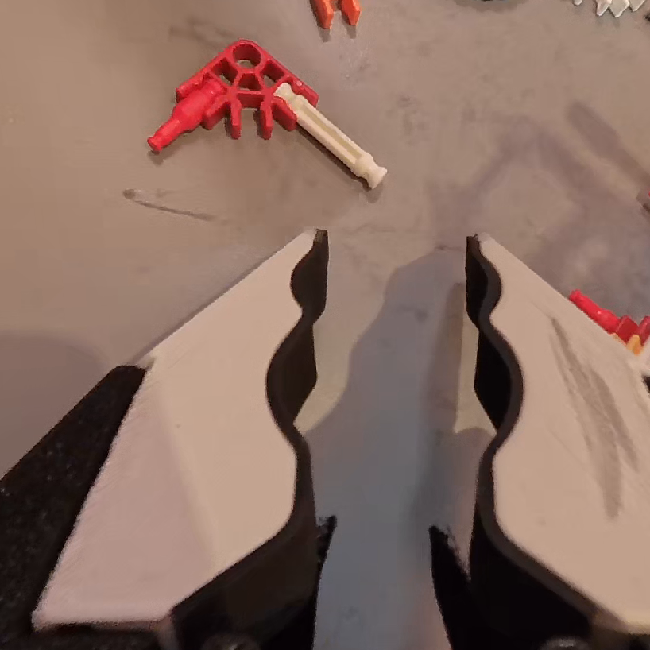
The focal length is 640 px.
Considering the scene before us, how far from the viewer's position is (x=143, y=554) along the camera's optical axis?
72 millimetres

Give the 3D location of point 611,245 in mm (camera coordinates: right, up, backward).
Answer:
(80, 22, -169)

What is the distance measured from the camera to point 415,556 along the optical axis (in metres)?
0.142

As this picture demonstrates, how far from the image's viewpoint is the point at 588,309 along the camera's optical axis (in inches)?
6.16

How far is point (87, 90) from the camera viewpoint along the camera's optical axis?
0.506 ft

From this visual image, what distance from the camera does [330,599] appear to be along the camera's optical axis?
0.138m

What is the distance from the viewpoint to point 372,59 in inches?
6.66

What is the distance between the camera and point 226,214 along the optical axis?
0.502 feet

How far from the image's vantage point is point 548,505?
7.2 cm

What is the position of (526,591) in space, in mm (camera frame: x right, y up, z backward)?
(23, -29, -69)

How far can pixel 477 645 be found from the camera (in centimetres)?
13.9

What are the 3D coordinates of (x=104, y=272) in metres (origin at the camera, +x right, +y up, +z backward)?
(-0.046, 0.012, -0.146)
